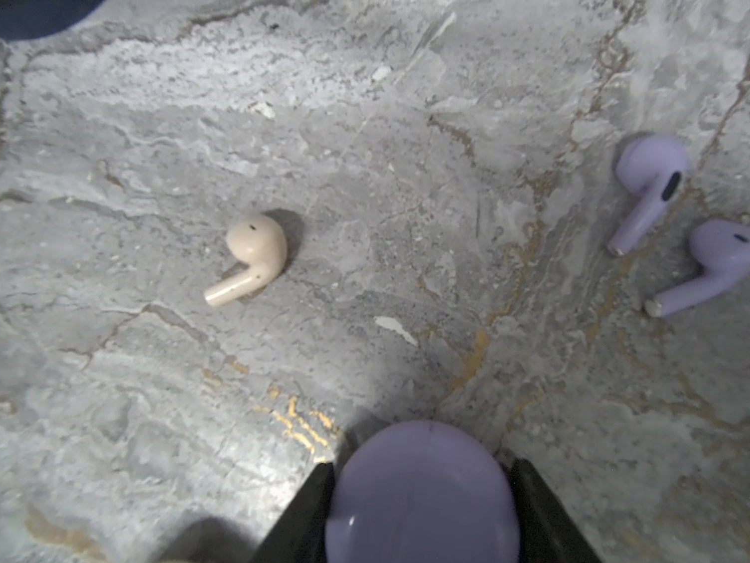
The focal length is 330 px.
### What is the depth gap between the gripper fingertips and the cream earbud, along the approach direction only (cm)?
2.8 cm

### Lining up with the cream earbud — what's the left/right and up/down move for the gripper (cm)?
left: 5.0 cm, then up: 5.4 cm

